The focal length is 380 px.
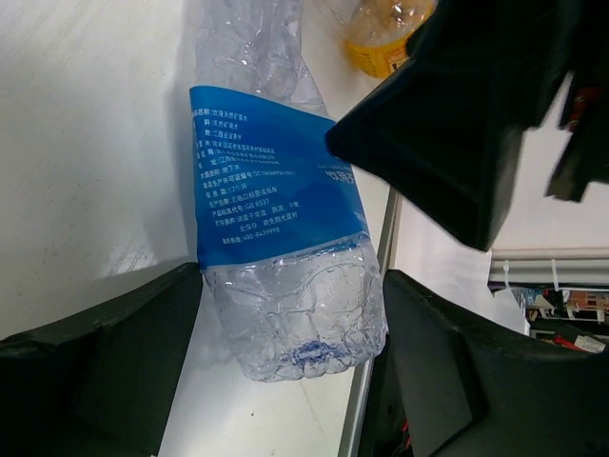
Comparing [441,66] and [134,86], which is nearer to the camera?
[441,66]

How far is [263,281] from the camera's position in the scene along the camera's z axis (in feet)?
0.43

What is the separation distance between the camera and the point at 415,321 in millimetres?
103

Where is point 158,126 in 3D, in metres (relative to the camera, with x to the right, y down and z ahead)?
(-0.057, -0.041, 0.145)

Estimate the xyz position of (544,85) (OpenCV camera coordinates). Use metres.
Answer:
(0.049, -0.030, 0.075)

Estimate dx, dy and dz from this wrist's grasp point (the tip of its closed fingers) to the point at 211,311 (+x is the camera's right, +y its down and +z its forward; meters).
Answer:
(-0.033, 0.017, 0.009)

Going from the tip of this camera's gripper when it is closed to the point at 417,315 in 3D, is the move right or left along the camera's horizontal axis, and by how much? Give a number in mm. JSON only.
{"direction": "right", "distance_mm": 37}

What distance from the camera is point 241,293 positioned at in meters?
0.13

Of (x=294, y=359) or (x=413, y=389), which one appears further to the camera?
(x=294, y=359)

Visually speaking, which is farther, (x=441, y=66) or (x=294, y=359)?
(x=294, y=359)

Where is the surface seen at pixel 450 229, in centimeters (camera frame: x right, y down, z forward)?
(4.9, -0.1, 12.6)

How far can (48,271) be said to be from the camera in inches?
4.44

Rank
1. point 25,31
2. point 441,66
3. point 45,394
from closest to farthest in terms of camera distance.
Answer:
point 45,394 → point 441,66 → point 25,31

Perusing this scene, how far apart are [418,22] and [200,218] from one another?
0.643 feet

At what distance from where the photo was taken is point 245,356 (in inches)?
5.41

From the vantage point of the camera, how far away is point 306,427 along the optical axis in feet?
0.66

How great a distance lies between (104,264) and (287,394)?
11.5cm

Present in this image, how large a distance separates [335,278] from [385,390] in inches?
5.93

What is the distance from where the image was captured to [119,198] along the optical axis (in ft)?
0.43

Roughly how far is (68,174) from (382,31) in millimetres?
203

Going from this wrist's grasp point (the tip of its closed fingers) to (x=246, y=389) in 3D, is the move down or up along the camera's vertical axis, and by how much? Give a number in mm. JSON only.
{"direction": "down", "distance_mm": 56}

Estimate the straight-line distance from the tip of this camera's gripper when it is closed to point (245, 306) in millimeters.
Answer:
24

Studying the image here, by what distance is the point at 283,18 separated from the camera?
0.651ft

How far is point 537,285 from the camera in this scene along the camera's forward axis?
1.581 ft

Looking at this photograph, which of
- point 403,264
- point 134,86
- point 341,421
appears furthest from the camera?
point 403,264

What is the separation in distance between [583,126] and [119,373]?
0.470 feet

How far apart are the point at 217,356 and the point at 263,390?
0.114 ft
